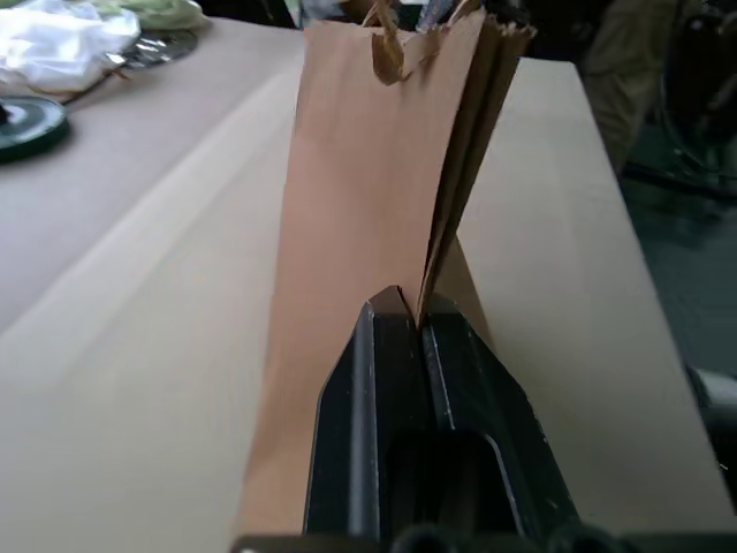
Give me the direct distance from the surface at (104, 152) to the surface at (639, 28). It comes to 1.117 m.
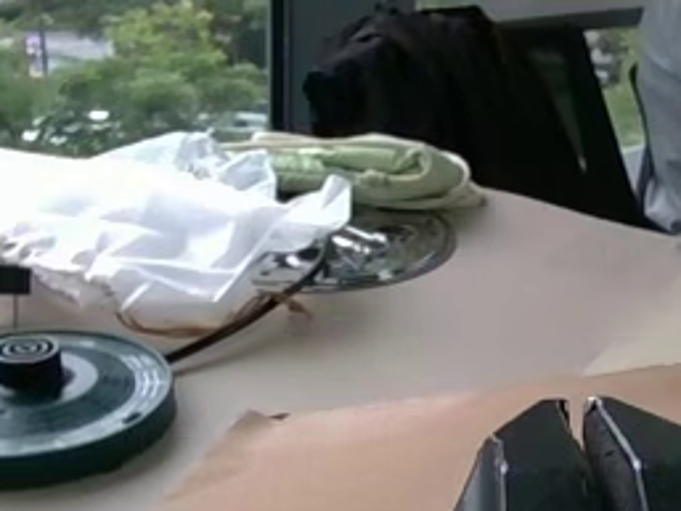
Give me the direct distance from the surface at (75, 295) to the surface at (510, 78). It comes to 0.615 m.
